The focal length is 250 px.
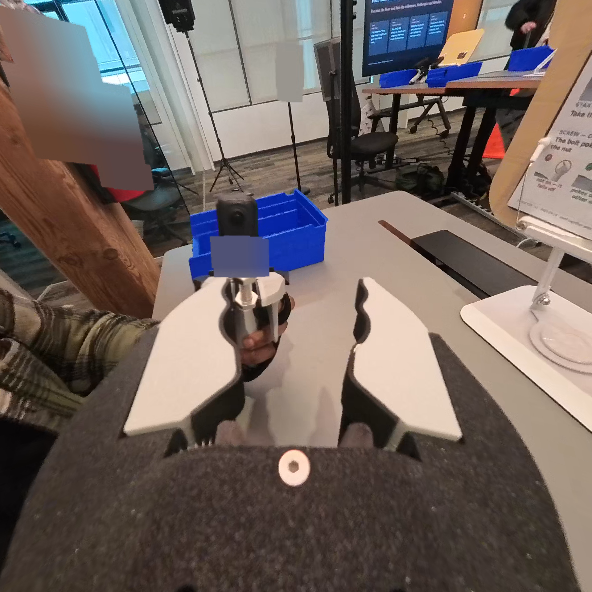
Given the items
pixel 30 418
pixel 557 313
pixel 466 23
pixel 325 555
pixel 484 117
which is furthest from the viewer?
pixel 466 23

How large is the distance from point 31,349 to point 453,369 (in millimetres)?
446

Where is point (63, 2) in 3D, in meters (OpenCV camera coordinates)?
(-2.866, -3.632, 3.068)

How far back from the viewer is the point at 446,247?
547 mm

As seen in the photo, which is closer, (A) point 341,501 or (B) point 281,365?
(A) point 341,501

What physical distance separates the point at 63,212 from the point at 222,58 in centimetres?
477.3

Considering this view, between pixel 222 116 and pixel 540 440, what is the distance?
5324 millimetres

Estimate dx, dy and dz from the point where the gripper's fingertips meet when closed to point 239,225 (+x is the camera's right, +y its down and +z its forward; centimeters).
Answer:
(-6.4, -7.0, 13.7)

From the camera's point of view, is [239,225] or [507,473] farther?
[239,225]

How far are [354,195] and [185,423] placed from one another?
2.899 meters

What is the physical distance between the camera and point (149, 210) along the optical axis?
2.039 m

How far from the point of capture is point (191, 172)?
4332mm

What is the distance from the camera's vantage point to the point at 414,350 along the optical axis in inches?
3.22

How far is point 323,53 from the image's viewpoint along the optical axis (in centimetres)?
159.5

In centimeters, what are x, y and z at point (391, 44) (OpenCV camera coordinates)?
(125.3, -329.0, 325.0)

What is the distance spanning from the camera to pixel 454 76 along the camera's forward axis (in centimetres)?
180.1

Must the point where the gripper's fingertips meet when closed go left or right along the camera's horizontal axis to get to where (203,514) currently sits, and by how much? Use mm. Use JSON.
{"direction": "left", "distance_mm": 16}

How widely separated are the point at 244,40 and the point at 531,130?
5202 mm

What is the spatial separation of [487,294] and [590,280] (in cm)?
158.0

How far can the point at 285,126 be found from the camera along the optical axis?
15.115ft

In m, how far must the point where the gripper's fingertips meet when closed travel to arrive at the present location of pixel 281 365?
0.265

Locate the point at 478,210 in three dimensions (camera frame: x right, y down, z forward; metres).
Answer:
(1.508, -0.706, 2.050)

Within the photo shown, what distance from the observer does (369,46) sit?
318.8cm

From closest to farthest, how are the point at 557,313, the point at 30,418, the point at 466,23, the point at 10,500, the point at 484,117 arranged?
the point at 10,500 → the point at 30,418 → the point at 557,313 → the point at 484,117 → the point at 466,23

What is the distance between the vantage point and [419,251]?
57.3 cm

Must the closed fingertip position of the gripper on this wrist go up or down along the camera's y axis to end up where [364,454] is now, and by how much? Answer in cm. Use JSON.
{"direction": "down", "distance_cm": 4.2}

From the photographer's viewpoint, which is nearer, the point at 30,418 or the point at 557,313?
the point at 30,418
